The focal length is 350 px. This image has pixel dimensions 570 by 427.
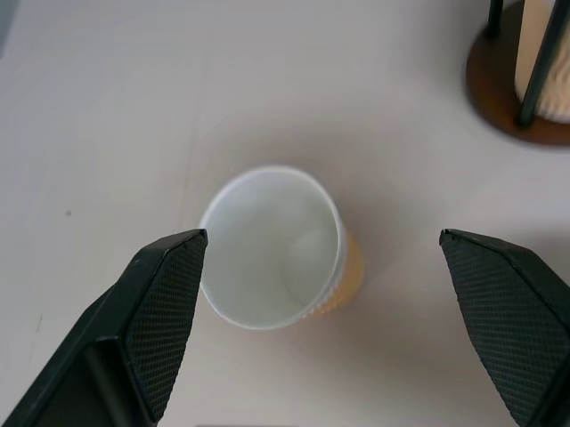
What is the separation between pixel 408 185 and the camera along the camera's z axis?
0.718 feet

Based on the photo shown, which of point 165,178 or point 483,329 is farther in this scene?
point 165,178

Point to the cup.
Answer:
(277, 250)

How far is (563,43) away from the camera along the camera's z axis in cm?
14.1

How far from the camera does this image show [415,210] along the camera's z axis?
21.3 centimetres

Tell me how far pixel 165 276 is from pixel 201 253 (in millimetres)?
26

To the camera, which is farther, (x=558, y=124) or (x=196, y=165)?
(x=196, y=165)

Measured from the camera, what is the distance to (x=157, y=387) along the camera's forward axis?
0.068m

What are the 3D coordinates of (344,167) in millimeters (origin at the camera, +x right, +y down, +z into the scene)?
(40, -32, 239)

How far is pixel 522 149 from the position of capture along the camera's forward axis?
19.8 centimetres

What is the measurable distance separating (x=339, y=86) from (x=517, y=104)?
0.112 metres

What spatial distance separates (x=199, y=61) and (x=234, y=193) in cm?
20.9

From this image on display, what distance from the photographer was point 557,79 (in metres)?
0.159

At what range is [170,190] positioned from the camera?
29.9 centimetres

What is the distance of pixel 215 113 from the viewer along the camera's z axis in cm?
29.8

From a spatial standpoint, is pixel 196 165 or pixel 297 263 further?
pixel 196 165

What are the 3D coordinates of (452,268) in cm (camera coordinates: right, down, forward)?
(4.7, 1.5, 9.8)
